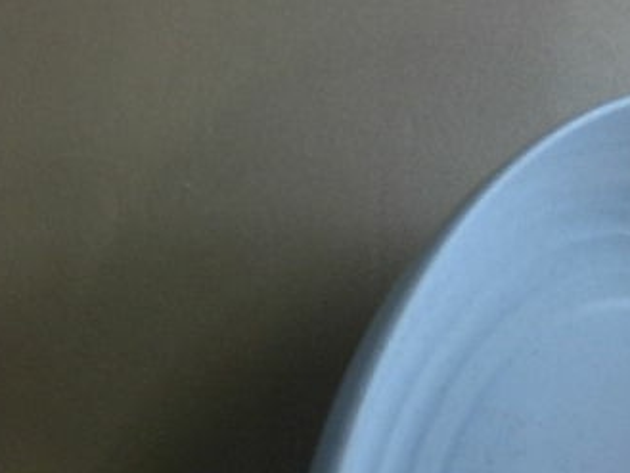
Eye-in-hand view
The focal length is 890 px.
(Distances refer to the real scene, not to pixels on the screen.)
### Say how far the point at (406, 359) is from the point at (472, 127). Round it.
8 cm

### how far the point at (108, 22) from the point at (575, 249)
Round it.
12 cm

### Distance of the point at (211, 110) from camera < 39 cm?
yes

### depth from camera for the point at (108, 22)
Round it.
20 cm

### What's the distance to the point at (406, 359) from the camera position? Round it.
18 cm

### Please compare the point at (251, 433) and the point at (472, 127) and say which is nearer to the camera.
the point at (251, 433)

